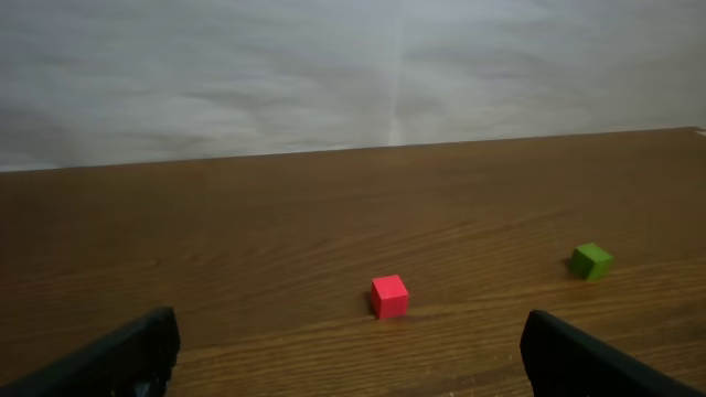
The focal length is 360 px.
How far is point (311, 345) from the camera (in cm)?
29.3
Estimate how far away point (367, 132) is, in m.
0.657
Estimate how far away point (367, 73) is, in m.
0.604
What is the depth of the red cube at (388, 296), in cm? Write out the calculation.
Physical size ≈ 3.7 cm
Edges: (385, 276), (393, 317)
Size in the image = √((393 - 385)² + (317 - 276)²) = 42 px
Depth = focal length × physical size / size in the image = 360 × 3.7 / 42 = 31.7 cm
